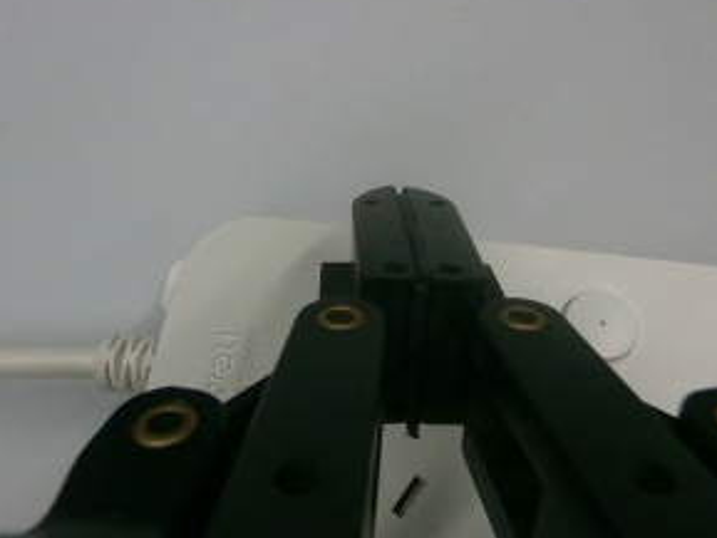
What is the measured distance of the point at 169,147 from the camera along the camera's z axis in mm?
169

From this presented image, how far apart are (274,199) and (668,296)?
0.10 m

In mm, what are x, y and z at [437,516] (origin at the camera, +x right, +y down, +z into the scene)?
(14, 45, 98)

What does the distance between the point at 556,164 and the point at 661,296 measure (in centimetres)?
6.1

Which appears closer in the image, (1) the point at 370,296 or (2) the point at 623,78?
(1) the point at 370,296

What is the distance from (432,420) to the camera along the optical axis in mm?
86

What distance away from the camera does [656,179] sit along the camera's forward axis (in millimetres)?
159

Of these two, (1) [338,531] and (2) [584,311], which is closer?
(1) [338,531]

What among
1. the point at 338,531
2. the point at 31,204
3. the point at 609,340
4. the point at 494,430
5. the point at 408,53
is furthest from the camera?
the point at 408,53

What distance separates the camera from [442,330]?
82 mm

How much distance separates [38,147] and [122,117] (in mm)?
28

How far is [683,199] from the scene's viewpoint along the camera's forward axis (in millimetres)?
156

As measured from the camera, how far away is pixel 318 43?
0.606ft

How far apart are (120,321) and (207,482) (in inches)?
4.04

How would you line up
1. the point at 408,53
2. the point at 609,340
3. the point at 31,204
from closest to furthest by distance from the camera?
the point at 609,340 < the point at 31,204 < the point at 408,53

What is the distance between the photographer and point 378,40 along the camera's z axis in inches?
7.26

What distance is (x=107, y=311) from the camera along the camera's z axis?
0.15 meters

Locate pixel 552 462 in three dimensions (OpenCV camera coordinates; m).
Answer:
(0.020, 0.020, 0.055)

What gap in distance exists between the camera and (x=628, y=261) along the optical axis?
4.61 inches

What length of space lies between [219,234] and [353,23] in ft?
0.35

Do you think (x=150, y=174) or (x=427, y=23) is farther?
(x=427, y=23)

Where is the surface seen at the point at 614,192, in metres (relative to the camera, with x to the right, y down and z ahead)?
(0.076, -0.023, 0.158)

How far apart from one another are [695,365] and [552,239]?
0.178 ft
